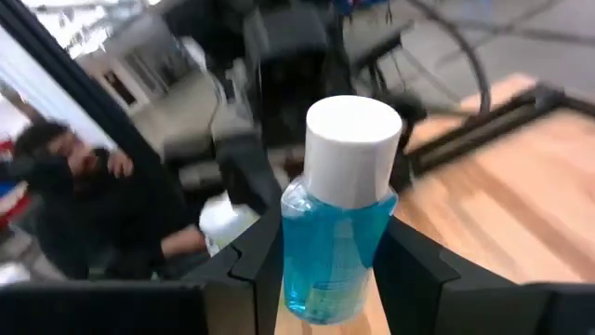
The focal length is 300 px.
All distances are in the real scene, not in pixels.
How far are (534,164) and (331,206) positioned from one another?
1.926 feet

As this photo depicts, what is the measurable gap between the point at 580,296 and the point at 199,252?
2.667 ft

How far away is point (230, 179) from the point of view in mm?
192

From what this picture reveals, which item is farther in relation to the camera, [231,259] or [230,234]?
[230,234]

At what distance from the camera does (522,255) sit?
0.41 metres

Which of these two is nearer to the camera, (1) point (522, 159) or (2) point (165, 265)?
(1) point (522, 159)

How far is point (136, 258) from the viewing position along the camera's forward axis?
0.71 m

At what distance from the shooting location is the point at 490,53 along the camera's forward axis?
100.84 inches

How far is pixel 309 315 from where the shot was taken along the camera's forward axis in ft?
0.32

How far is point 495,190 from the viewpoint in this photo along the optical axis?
507 millimetres

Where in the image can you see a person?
(65, 187)

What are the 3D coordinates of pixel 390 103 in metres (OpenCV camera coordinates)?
(0.067, -0.047, 0.216)

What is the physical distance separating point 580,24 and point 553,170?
8.797ft

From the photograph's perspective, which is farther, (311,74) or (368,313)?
(368,313)

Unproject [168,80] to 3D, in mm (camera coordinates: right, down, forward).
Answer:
(-2096, -1431, 4869)

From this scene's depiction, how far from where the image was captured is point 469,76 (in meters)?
2.44

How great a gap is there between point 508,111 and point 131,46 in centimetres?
517.2

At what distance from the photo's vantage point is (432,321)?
6.2cm
